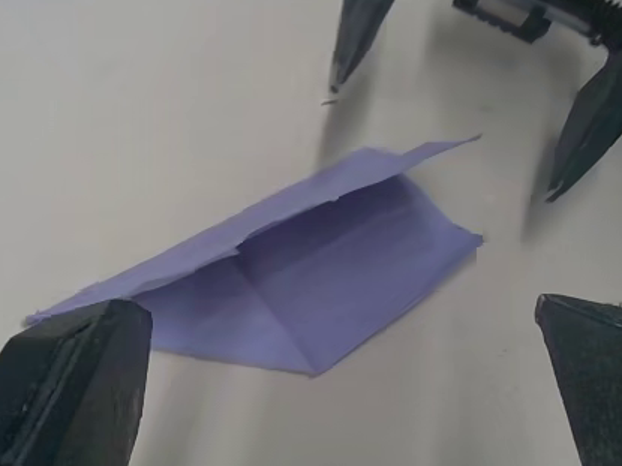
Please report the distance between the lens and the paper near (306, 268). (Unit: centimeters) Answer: It's roughly 20 centimeters from the lens.
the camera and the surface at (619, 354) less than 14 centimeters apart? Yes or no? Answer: Yes.
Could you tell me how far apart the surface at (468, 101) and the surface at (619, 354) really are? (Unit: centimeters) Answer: Around 19 centimeters.
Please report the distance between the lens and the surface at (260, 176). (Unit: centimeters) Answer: Maybe 24 centimeters.
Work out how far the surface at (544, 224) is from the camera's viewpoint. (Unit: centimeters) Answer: Around 21 centimeters.
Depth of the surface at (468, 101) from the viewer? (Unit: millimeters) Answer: Close to 253 millimeters.
